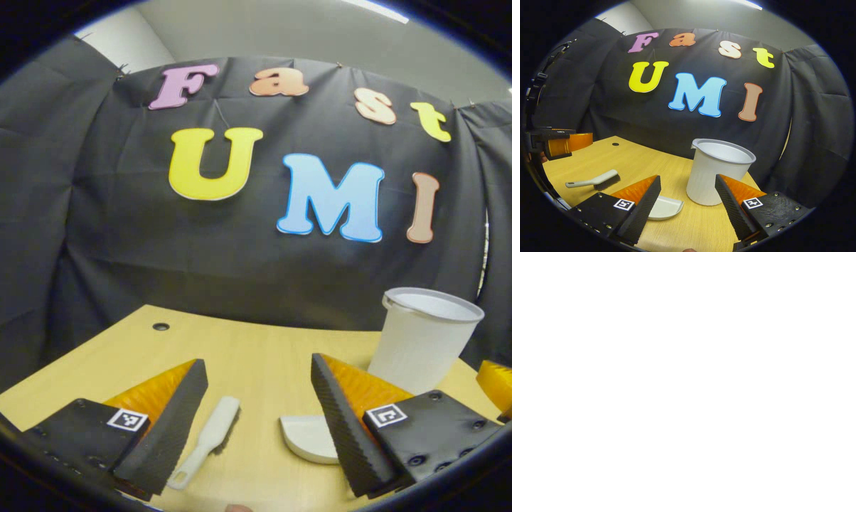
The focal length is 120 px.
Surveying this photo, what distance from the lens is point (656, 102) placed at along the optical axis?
717 mm

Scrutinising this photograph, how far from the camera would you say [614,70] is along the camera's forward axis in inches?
27.18

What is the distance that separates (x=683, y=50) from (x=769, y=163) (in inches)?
46.01

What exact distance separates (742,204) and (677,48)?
95.1 centimetres

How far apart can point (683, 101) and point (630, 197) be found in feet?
2.218

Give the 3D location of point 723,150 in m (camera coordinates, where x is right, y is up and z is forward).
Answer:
(0.130, -0.104, 0.391)

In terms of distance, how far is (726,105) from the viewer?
0.670 meters

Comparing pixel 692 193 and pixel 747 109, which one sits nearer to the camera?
pixel 692 193

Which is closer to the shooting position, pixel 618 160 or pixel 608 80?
pixel 618 160

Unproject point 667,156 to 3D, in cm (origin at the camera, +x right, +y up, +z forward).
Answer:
(-12.8, -21.8, 67.9)

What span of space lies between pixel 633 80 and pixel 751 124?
36.11 inches

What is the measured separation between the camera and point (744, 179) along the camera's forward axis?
524mm

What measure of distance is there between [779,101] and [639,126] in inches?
40.96

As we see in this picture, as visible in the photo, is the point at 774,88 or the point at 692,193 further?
the point at 774,88

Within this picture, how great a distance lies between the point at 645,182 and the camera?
11.4cm

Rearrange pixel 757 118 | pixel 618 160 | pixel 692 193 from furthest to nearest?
pixel 757 118
pixel 618 160
pixel 692 193

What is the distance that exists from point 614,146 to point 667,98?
1.655ft

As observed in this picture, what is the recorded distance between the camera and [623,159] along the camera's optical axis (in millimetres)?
497

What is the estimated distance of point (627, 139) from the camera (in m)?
0.770

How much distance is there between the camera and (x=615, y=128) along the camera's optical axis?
2.511 ft

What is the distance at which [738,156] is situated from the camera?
1.162 feet

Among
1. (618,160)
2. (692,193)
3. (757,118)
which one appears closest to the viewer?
(692,193)

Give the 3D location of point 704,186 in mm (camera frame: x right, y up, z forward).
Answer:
(51, -205, 288)
